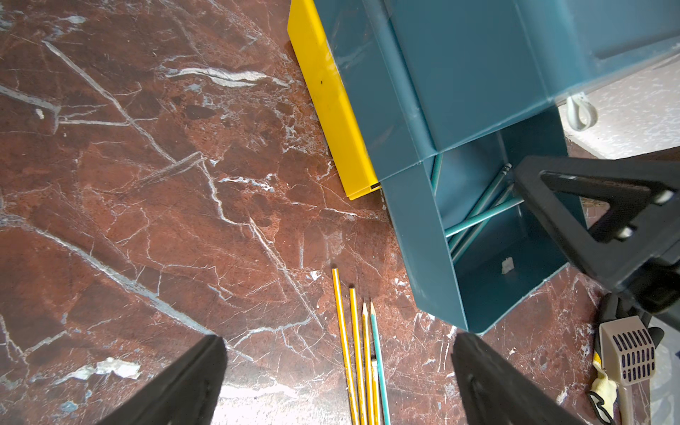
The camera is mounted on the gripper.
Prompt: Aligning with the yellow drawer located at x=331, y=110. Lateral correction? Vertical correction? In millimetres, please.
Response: left 6, then up 65

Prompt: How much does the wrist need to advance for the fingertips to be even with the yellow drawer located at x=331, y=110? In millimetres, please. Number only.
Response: 191

